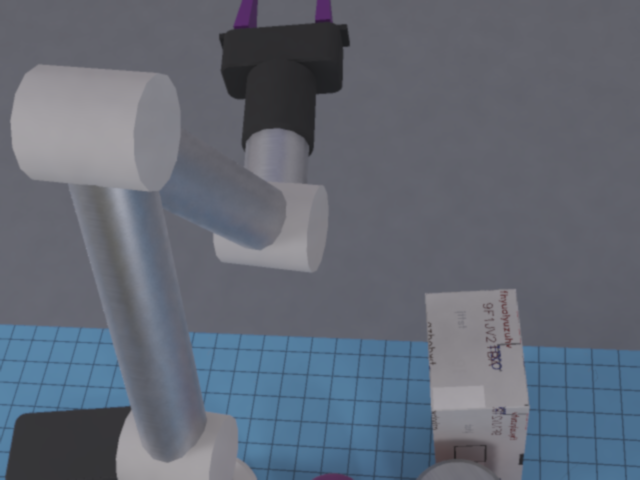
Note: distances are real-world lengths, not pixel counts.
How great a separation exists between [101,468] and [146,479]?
17.9cm

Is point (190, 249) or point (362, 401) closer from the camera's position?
point (362, 401)

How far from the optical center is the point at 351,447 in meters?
0.841

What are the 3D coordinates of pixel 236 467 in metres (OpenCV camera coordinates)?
(-0.069, 0.189, 0.807)

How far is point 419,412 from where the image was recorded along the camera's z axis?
852 millimetres

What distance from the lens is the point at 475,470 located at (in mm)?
702

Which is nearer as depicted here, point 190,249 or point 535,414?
point 535,414

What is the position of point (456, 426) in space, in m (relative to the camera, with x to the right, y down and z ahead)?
(0.099, 0.135, 0.707)

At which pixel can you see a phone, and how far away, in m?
[66,444], 0.868 m

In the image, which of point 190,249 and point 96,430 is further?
point 190,249

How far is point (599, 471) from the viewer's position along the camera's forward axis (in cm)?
80.2

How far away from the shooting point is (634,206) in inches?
73.57

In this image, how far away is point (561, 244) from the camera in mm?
1841

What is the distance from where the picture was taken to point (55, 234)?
2010mm

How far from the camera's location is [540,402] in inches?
33.18

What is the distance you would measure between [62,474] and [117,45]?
162.5 cm

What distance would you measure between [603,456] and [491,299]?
189 mm

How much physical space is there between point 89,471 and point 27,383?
12.1cm
